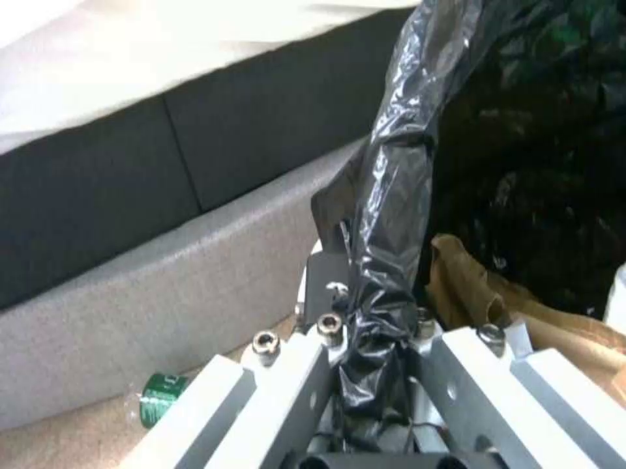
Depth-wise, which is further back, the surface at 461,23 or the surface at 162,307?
surface at 162,307
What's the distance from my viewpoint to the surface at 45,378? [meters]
0.444
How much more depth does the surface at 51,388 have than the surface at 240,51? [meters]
0.114
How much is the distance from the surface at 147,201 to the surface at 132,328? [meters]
0.144
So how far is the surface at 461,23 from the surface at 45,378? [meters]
0.574
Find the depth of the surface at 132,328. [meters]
0.440
